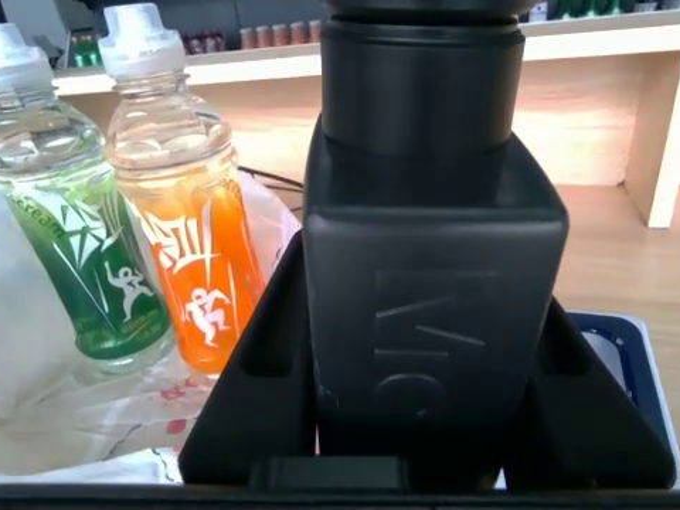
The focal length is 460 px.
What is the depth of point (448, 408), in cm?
7.5
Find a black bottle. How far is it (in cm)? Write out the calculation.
Location: (438, 218)
Edge pixels: (305, 228), (567, 228)
Size in pixels = 567 - 305 = 262 px
Physical size ≈ 3.3 cm
Depth = focal length · physical size / size in pixels = 460 · 3.3 / 262 = 5.8 cm
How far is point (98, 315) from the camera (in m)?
0.305
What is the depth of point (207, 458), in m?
0.065
